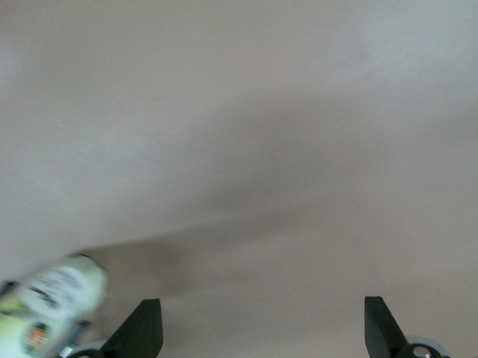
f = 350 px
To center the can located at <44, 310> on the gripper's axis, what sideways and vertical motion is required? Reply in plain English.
Move 23.4 centimetres to the left and 9.6 centimetres down.

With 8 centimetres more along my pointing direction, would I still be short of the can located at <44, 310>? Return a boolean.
True

